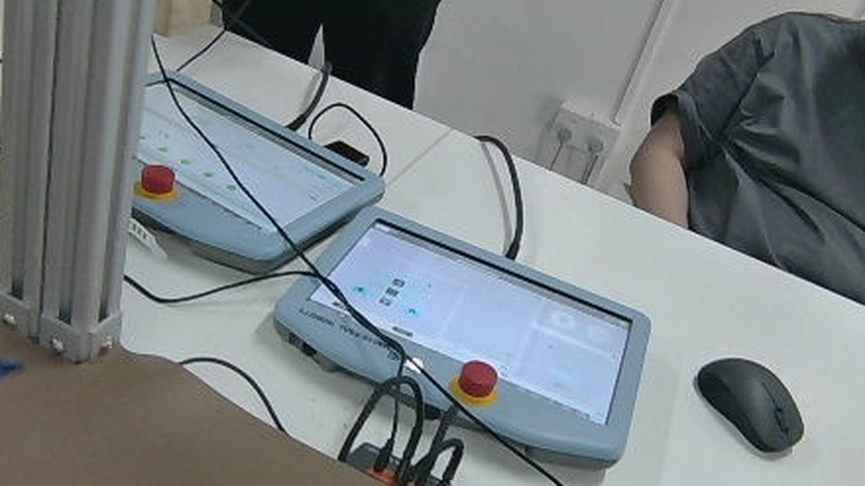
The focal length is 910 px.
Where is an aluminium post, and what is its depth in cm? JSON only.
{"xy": [67, 73], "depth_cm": 42.0}
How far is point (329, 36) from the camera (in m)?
1.522
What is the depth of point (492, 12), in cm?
231.8
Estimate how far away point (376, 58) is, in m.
1.511
